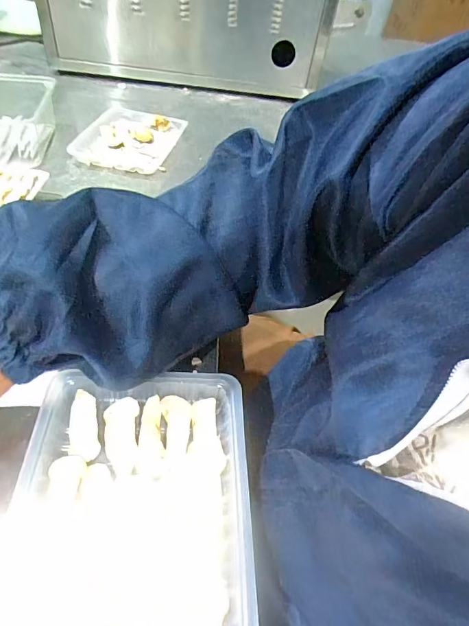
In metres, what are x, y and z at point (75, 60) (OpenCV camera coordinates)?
(-0.303, -0.482, 0.747)

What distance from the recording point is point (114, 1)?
2.241ft

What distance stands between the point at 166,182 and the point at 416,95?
397 mm

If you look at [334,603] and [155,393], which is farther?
[155,393]

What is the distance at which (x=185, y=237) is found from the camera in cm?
25.0

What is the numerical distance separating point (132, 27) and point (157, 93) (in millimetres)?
111

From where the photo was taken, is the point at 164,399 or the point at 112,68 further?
the point at 112,68

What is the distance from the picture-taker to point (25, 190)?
0.44m

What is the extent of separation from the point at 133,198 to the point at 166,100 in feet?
2.08

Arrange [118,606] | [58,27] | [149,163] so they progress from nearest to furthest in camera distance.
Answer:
[118,606] < [149,163] < [58,27]

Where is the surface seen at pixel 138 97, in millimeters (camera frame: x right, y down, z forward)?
(-191, -425, 775)

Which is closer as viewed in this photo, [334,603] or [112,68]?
[334,603]

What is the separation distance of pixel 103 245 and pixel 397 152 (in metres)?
0.17

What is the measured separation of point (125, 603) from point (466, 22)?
96.77 inches

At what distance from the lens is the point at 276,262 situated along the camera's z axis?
0.903 ft

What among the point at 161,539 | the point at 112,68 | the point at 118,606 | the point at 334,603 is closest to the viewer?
the point at 334,603

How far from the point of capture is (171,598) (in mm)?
231

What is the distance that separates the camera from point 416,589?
0.513 feet

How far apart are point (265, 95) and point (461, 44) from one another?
68.0 centimetres

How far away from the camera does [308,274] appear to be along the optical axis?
0.914 feet

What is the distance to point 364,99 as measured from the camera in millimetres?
221

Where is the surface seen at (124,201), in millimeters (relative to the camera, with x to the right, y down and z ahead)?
(-69, -70, 247)

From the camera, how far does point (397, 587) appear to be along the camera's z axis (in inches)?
6.47
